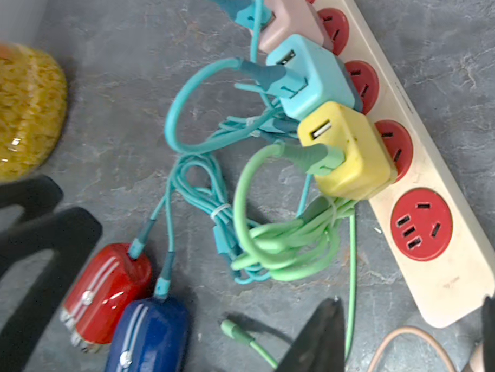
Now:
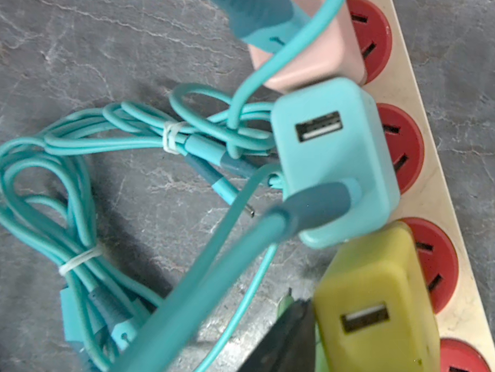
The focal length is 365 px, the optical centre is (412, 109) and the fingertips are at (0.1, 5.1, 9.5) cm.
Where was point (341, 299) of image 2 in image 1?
[304, 126]
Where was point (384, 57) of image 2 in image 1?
[346, 35]
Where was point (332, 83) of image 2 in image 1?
[290, 37]
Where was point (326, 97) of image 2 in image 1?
[287, 44]
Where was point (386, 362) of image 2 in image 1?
[328, 149]
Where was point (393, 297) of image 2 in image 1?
[331, 115]
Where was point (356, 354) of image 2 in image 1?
[317, 147]
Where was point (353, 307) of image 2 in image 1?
[315, 127]
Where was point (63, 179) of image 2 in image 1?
[206, 168]
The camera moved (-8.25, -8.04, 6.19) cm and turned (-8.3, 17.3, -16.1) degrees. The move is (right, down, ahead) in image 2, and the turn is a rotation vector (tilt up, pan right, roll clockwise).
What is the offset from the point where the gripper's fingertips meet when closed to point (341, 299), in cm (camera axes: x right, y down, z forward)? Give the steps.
Match in image 1: (304, 126)
Lens distortion: small
Without the rotation = (304, 126) rotated by (8.3, -17.3, 16.1) degrees = (175, 19)
Parallax in y = 19 - 299 = -280 px
Pixels from centre = 19 - 109 = -90 px
Depth = (focal length × move down - pixels from centre × move ahead) / parallax = (365 × (-8.04) - (-90) × 6.19) / (-280) = (-2934.6 - (-557.1)) / (-280) = -2377.5 / (-280) = 8.5 cm
Right of the camera ≈ -1.6 cm
Down from the camera ≈ 4.1 cm
Offset = (right, down, depth) - fingertips = (-1.6, 4.1, 8.5) - (0.1, 5.1, 9.5) = (-1.7, -1.0, -1.0) cm
Between the fingers? maybe
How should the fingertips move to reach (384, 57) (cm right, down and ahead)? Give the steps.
Match in image 1: (346, 35)
Lens distortion: small
Without the rotation = (346, 35) rotated by (8.3, -17.3, 16.1) degrees = (253, -68)
Parallax in x = 253 - 384 = -131 px
Pixels from centre = 253 - 412 = -159 px
Depth = (focal length × move right - pixels from centre × move ahead) / parallax = (365 × (-8.25) - (-159) × 6.19) / (-131) = (-3011.25 - (-984.21)) / (-131) = -2027.04 / (-131) = 15.5 cm
Right of the camera ≈ -1.2 cm
Down from the camera ≈ -2.0 cm
Offset = (right, down, depth) - fingertips = (-1.2, -2.0, 15.5) - (0.1, 5.1, 9.5) = (-1.3, -7.1, 6.0) cm
Between the fingers? no
